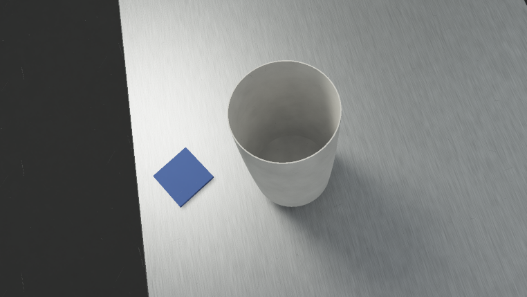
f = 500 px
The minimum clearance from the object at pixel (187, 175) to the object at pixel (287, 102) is 2.4 inches.
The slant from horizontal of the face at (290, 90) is 89°.
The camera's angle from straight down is 22°.
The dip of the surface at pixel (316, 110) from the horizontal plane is 88°.
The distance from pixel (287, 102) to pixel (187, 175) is 7.9 inches.
